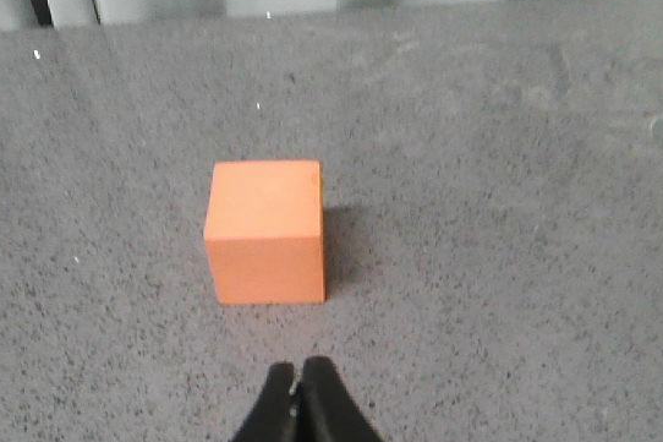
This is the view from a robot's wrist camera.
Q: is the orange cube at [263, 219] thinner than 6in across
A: yes
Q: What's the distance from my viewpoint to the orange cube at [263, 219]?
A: 31.2cm
